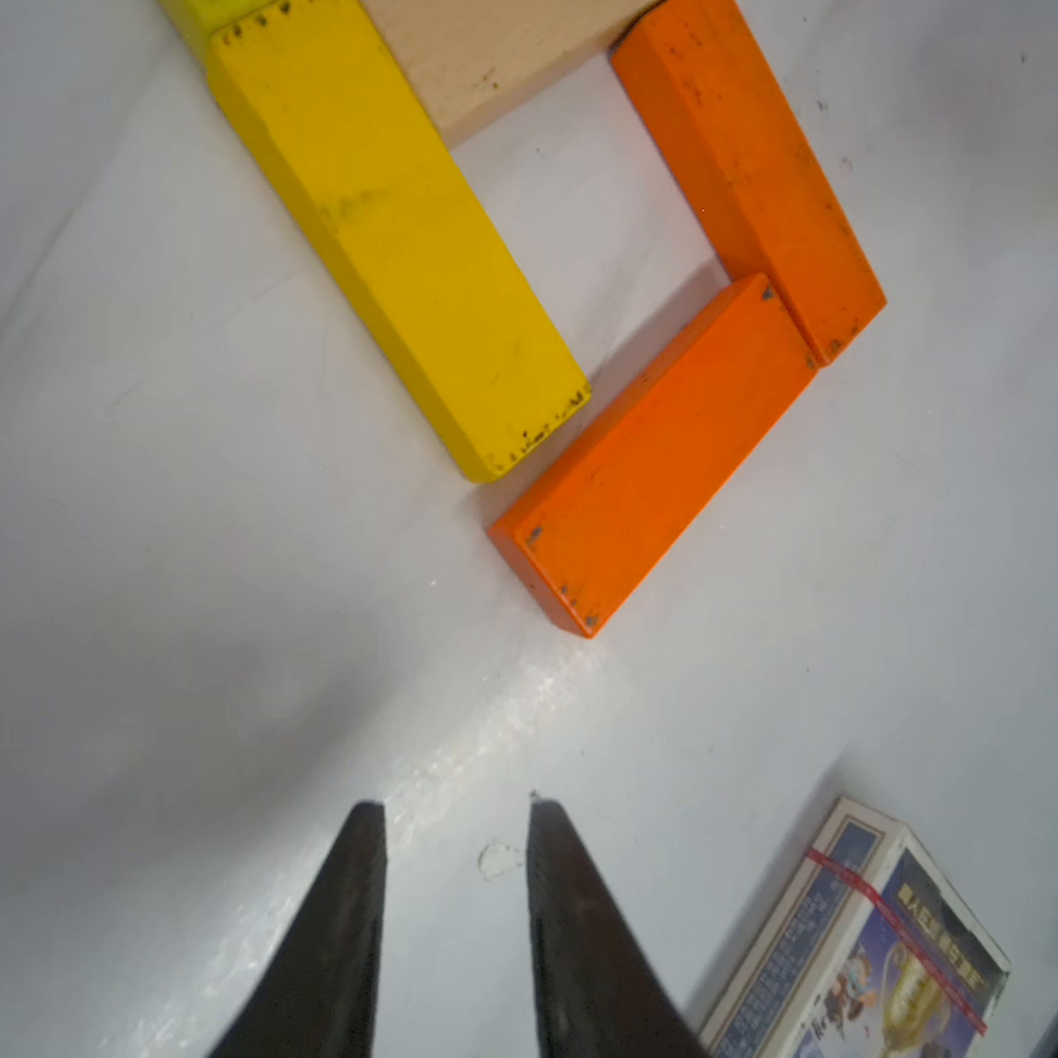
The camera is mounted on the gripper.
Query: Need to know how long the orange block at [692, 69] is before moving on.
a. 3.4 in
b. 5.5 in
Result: a.
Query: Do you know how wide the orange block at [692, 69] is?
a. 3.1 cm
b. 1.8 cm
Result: a.
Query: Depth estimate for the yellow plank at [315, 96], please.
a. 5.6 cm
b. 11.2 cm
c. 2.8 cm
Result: b.
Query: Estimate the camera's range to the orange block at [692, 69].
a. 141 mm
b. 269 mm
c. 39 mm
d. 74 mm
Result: a.
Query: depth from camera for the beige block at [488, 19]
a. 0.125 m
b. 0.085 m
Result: a.
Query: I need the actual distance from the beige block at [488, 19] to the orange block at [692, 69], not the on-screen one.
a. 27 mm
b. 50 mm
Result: b.
